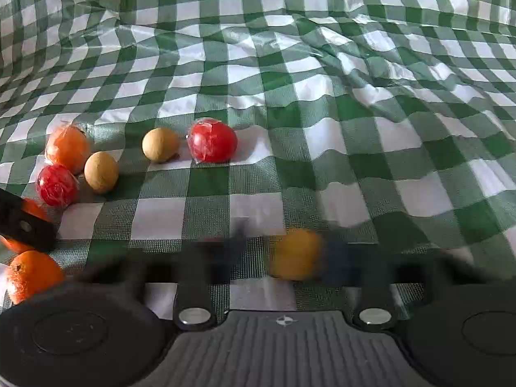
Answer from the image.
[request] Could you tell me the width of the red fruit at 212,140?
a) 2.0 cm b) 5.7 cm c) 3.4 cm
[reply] c
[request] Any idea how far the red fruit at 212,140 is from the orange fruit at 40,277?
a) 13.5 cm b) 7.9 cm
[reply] a
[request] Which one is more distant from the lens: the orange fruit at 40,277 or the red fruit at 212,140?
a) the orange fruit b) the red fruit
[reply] b
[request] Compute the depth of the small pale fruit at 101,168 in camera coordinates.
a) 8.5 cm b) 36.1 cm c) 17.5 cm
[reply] c
